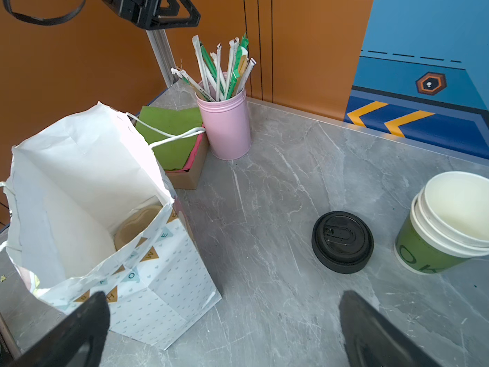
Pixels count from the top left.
- If the camera panned left, would the loose black lid's distance from the centre of the view grow?
- yes
- If this image were rotated 180 degrees, which side of the loose black lid would the gripper be on, left or right?
- right
- Would a small rightward step of the gripper, as seen by the wrist camera, shrink its side-to-side gap to the green bottom cup?
- yes
- For someone being photographed and looking back at this camera, is the green bottom cup on their right or left?
- left
